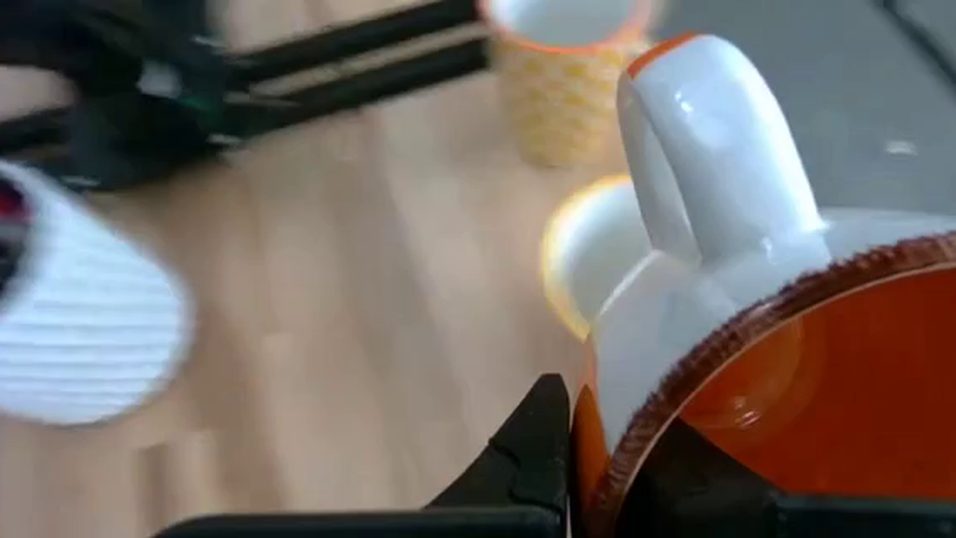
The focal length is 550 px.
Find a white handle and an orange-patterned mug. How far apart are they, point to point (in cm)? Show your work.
White handle: pixel (724, 191), depth: about 7.6 cm
Orange-patterned mug: pixel (832, 334), depth: about 12.5 cm
Difference across the image: about 4.8 cm
Depth difference = 12.5 - 7.6 = 4.9 cm
Distance = sqrt(difference across the image^2 + depth difference^2) = sqrt(4.8^2 + 4.9^2) = 6.9 cm
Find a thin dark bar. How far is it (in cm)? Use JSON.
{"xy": [445, 64], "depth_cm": 41.7}
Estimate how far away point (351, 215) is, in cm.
41.3
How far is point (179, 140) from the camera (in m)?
0.404
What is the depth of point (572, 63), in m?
0.271
